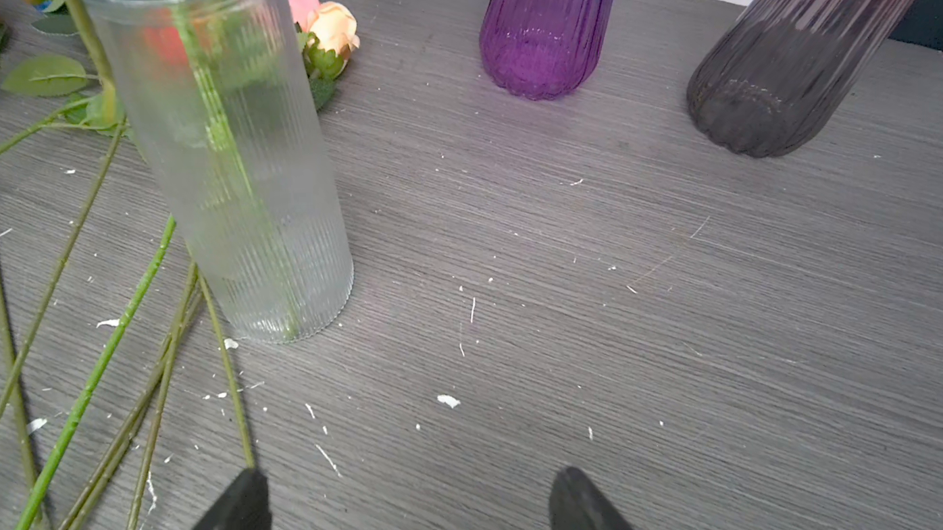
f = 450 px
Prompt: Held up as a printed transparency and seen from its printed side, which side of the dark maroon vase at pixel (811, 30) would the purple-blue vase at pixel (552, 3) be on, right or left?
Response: left

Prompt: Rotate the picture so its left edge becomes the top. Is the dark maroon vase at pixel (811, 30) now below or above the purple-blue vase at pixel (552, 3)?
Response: below

